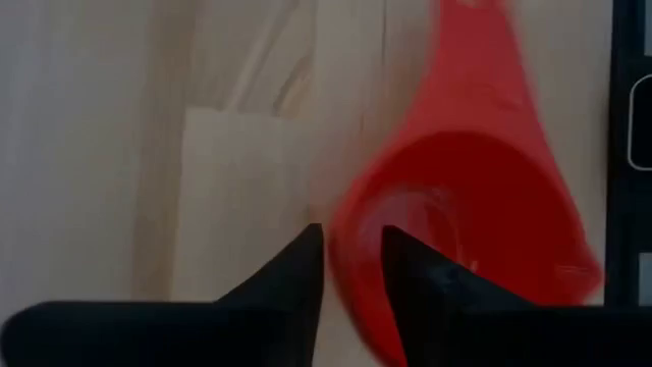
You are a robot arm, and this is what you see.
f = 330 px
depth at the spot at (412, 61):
14cm
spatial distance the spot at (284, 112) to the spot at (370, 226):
6cm
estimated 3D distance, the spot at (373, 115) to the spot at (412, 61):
3cm
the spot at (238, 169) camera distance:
13cm
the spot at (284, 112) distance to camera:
13cm
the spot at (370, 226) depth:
12cm
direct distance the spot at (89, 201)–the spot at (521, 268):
15cm
